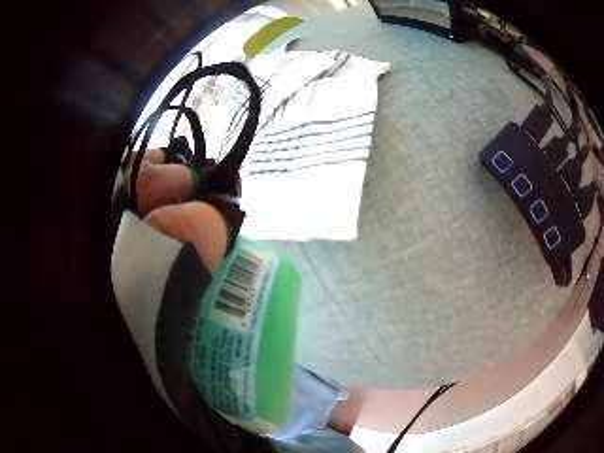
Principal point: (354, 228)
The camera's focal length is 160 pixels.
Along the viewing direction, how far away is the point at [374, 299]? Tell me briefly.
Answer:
Approximately 5.1 inches.
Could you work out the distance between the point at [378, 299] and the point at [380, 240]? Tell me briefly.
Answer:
Close to 2.1 inches.
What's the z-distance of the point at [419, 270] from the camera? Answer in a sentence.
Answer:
That's 4.5 inches.
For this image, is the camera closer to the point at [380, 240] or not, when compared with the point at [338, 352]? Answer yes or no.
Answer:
Yes
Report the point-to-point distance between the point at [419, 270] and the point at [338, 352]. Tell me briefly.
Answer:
5.9 inches
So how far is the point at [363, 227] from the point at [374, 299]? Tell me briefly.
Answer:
About 2.6 inches.
